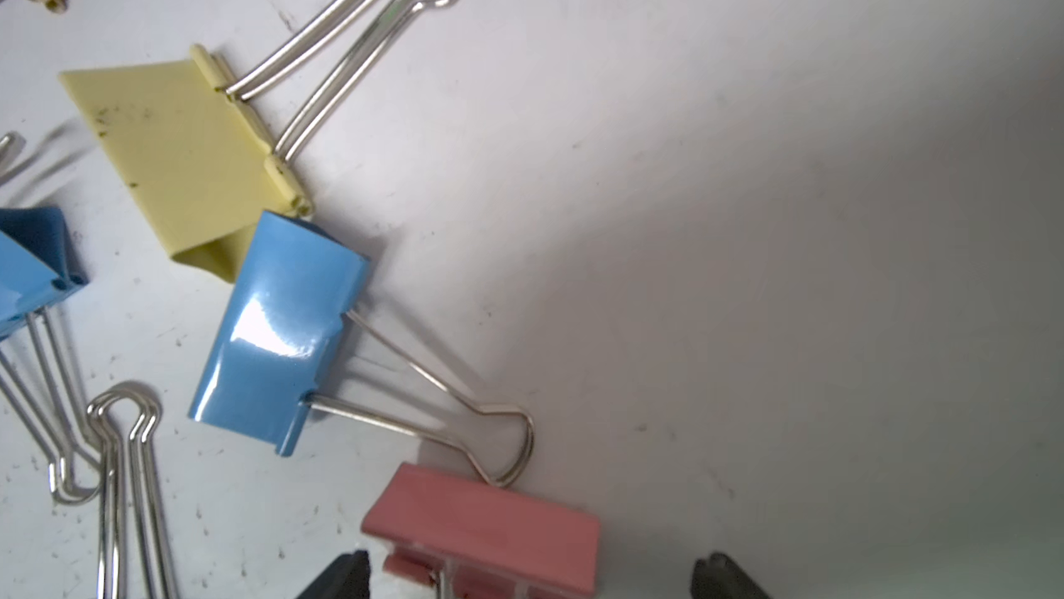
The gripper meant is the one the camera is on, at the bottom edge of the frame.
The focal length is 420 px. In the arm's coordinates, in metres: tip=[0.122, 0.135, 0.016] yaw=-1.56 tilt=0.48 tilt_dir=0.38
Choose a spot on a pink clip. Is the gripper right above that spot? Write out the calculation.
Pink clip: at (484, 533)
Going straight down, the gripper lands at: (530, 574)
Error right in the image ≈ -0.010 m
Error up in the image ≈ 0.009 m
Image right, in the arm's axes = (cos(yaw), sin(yaw)) = (cos(-1.56), sin(-1.56)) = (0.011, -1.000)
Image up, in the arm's axes = (-sin(yaw), cos(yaw)) = (1.000, 0.011)
Move = error right × image right + error up × image up = -0.010 × (0.011, -1.000) + 0.009 × (1.000, 0.011) = (0.009, 0.010) m
Target = tip + move = (0.122, 0.135) + (0.009, 0.010) = (0.131, 0.145) m
Distance to move = √(0.009² + 0.010²) = 0.013 m
Lined up (within 0.02 m)? 0.013 < 0.02, so yes
